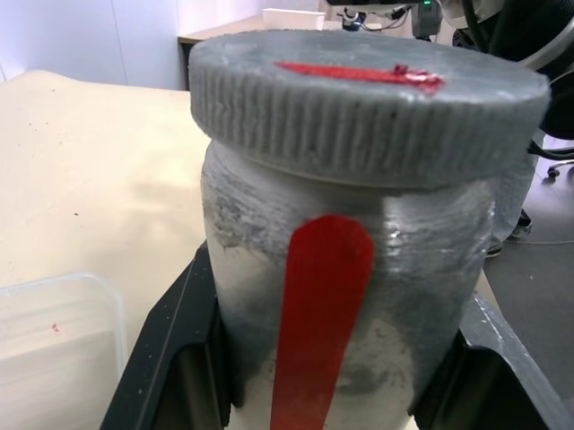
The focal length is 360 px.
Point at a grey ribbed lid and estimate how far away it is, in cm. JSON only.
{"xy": [357, 132], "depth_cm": 4.8}
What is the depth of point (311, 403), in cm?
6.0
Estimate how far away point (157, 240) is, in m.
0.271
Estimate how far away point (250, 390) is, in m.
0.064
